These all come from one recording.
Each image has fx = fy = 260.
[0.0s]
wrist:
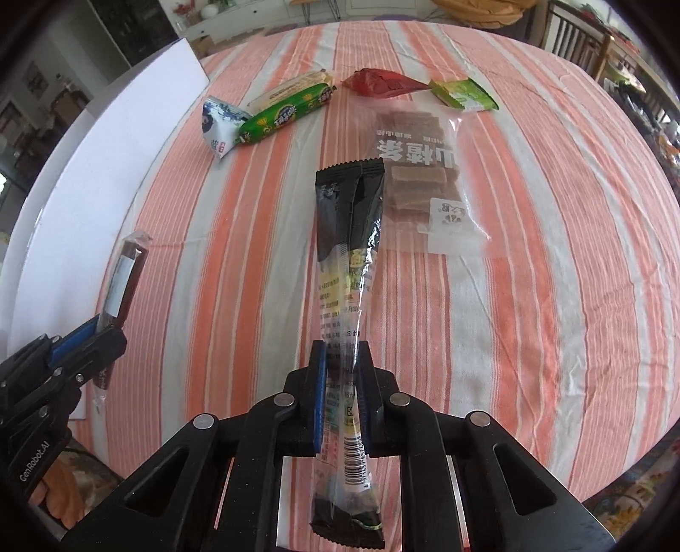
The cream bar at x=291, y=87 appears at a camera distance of 8 in.
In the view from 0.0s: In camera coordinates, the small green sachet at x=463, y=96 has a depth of 7 in.
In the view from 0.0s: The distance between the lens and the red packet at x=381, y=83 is 6 in.
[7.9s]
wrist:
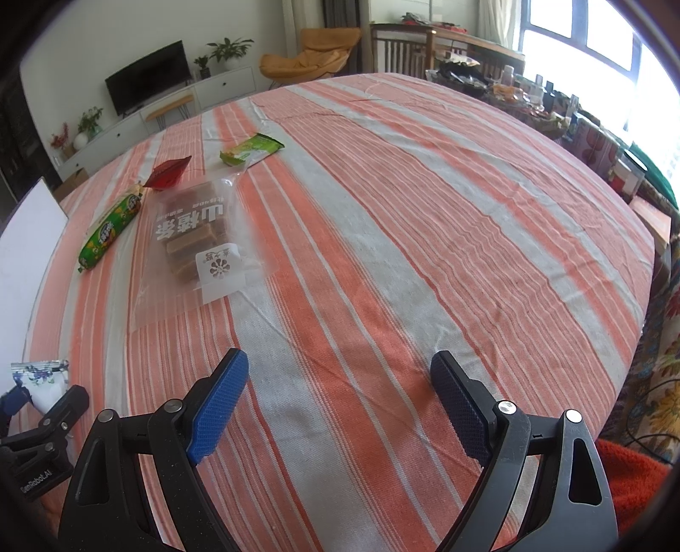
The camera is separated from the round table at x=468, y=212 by 7 in.
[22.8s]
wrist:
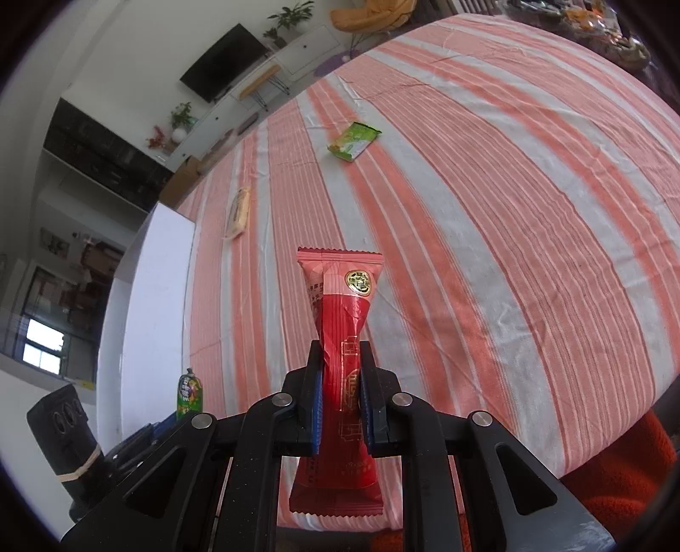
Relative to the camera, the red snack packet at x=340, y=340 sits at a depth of 4 in.
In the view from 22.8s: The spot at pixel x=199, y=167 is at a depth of 94 in.
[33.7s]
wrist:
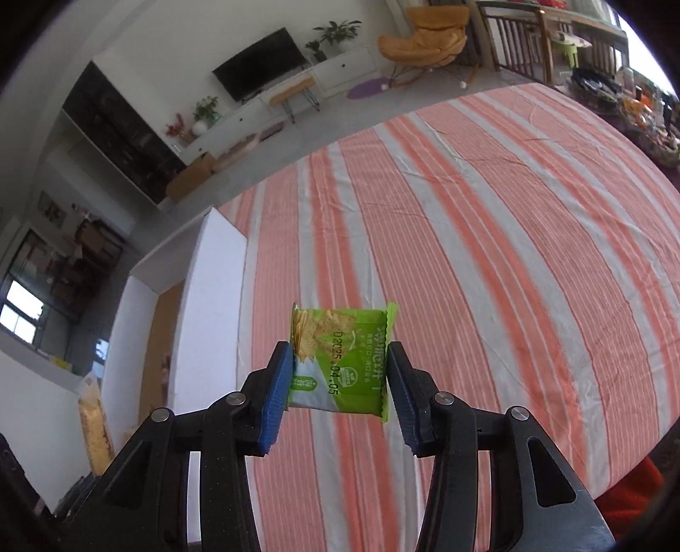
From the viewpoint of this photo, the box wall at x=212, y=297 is 13 in away.
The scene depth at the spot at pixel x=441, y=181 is 14 in.
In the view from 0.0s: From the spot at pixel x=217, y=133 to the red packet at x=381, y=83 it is 6 in.
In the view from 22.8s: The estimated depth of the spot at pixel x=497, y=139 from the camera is 7 in.
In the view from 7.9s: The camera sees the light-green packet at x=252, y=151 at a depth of 9 in.
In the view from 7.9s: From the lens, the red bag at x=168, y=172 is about 8 in away.
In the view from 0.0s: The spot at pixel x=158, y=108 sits 8 in from the camera.
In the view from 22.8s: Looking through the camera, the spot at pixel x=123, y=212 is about 132 in away.
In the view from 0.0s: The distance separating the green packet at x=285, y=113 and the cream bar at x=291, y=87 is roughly 2 in.
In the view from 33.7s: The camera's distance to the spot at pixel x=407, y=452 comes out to 8 in.
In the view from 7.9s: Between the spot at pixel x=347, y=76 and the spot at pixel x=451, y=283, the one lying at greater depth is the spot at pixel x=347, y=76.
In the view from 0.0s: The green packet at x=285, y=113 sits 8 in from the camera.
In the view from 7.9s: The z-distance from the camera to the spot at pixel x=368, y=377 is 5 in.
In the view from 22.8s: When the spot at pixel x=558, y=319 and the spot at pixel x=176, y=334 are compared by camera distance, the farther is the spot at pixel x=176, y=334.
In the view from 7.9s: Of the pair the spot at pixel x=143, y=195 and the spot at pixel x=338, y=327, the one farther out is the spot at pixel x=143, y=195.
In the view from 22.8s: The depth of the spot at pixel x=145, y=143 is 86 in.
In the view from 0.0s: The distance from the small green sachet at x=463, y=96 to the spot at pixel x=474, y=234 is 6 in.
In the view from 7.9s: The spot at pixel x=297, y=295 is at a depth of 6 in.
